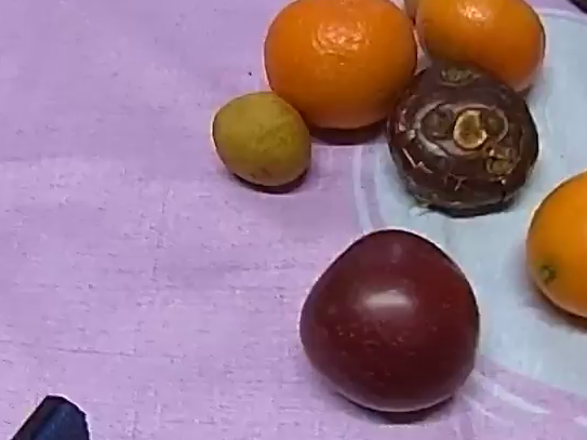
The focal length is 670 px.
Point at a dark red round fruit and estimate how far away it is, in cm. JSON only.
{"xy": [390, 315], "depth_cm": 13.3}
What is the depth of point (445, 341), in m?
0.134
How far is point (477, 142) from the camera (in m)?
0.178
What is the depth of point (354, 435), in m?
0.149
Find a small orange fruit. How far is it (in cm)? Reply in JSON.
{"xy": [343, 55], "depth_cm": 18.2}
